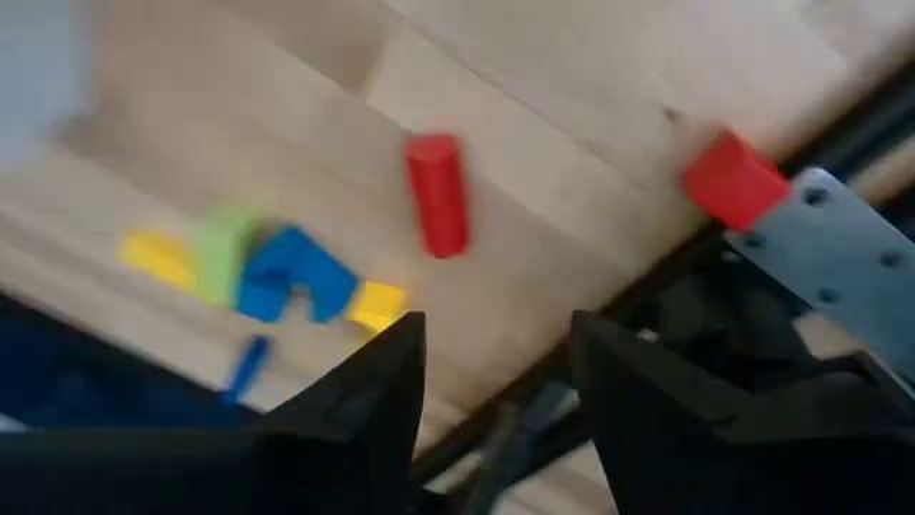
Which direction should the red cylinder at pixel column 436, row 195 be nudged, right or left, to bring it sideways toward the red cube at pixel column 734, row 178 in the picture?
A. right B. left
A

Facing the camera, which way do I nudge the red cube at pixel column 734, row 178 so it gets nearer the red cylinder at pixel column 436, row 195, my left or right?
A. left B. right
B

